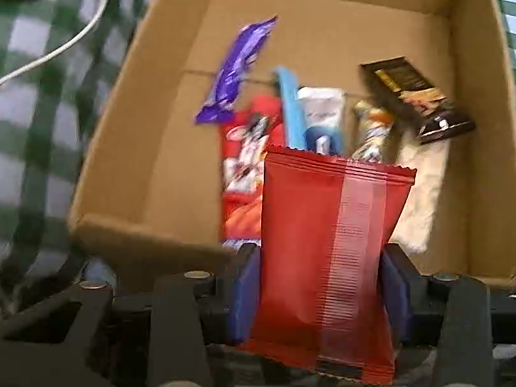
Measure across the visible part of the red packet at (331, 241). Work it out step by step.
True span ≈ 7.1 cm
Endpoints: (317, 370), (341, 157)
Apparent span = sqrt((341 - 317)^2 + (370 - 157)^2) = 214 px
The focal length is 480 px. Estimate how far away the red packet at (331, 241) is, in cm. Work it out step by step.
Distance from the camera = focal length * true span / apparent span = 480 * 7.1 / 214 = 15.9 cm
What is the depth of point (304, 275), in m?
0.146
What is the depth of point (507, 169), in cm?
31.0
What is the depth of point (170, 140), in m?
0.402
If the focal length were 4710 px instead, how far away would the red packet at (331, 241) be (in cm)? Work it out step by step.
Distance from the camera = focal length * true span / apparent span = 4710 * 7.1 / 214 = 156.3 cm
